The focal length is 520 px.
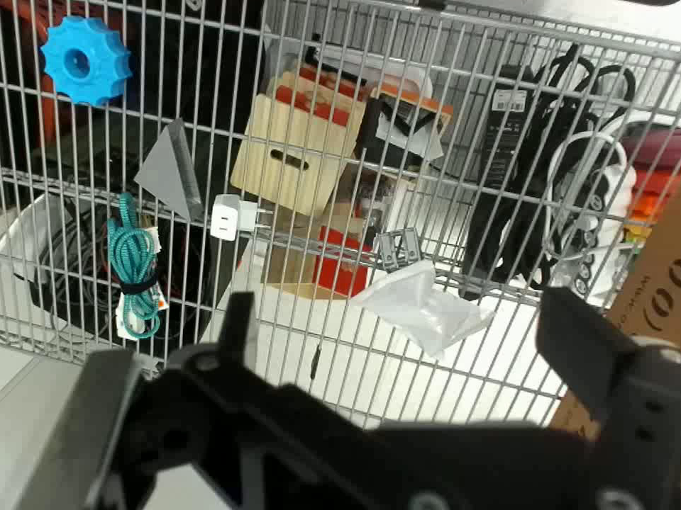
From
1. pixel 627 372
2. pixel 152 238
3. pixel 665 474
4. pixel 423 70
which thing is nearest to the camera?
pixel 665 474

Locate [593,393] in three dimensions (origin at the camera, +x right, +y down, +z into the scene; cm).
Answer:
(6.4, 3.5, 13.7)

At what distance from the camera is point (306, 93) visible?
752mm

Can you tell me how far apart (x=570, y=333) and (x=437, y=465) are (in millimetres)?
76

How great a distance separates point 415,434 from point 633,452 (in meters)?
0.034

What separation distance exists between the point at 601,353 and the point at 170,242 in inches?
22.15

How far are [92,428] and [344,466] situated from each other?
4.8 centimetres

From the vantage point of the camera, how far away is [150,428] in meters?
0.105

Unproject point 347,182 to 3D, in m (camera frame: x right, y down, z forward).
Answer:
(0.011, -0.115, 0.828)

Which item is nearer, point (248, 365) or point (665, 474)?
point (665, 474)

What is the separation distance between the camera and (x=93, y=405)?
9.9cm

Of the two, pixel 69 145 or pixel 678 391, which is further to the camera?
pixel 69 145

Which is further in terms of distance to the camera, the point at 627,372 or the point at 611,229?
the point at 611,229

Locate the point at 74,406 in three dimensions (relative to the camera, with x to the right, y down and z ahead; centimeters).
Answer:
(-5.2, 3.0, 9.9)

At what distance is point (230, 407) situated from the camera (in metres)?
0.099

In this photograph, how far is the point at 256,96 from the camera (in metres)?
0.706

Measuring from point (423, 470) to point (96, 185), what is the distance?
665 mm

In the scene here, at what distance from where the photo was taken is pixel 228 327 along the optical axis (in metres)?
0.134

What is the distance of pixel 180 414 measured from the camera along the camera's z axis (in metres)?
0.110

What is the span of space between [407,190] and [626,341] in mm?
825

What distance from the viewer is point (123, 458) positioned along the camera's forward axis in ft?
0.283

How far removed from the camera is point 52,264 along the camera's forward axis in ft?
2.248

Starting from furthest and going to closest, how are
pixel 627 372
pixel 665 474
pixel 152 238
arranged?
pixel 152 238
pixel 627 372
pixel 665 474
